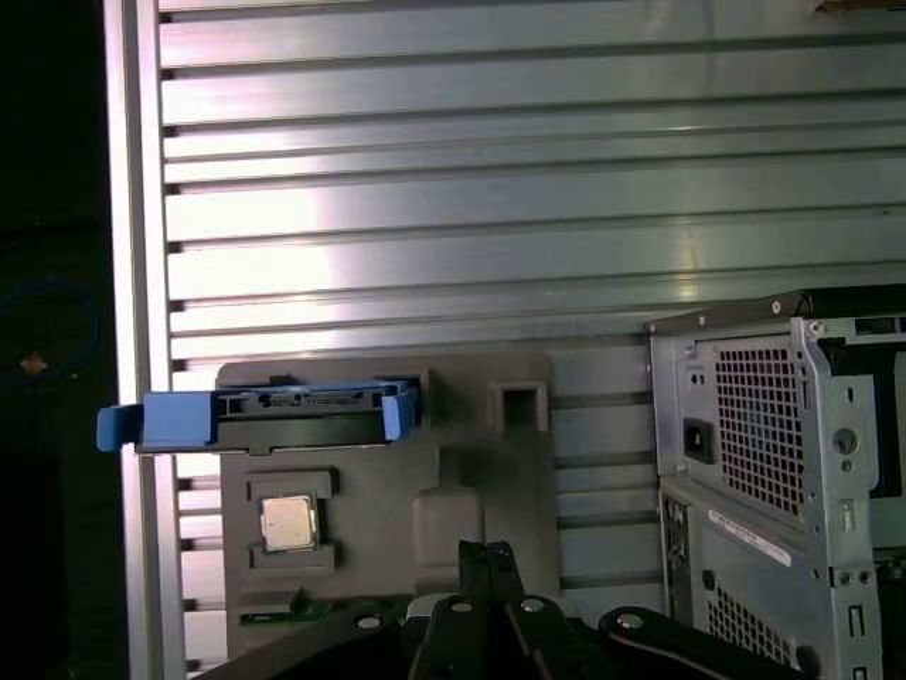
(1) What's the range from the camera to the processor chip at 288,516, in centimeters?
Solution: 35.0 centimeters, roughly.
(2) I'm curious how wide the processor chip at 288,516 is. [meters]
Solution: Maybe 0.035 meters.
